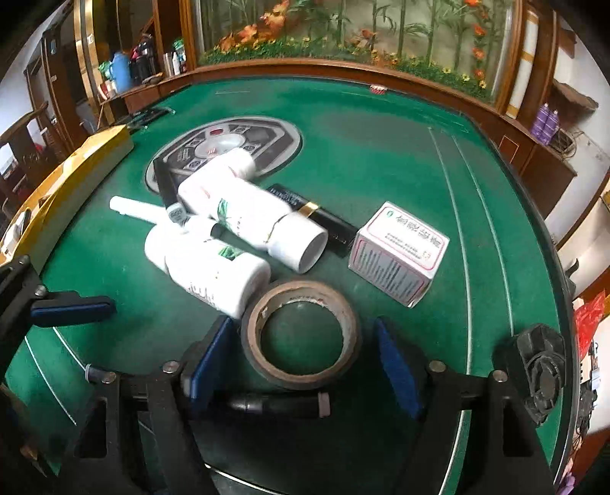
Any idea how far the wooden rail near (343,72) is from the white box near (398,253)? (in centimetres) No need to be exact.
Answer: 118 cm.
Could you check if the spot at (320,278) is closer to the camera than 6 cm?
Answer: No.
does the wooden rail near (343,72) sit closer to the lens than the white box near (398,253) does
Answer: No.
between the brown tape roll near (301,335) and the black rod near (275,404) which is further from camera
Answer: The brown tape roll.
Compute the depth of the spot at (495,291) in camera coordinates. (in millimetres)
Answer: 133 mm.
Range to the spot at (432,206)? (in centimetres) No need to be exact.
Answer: 18 cm.
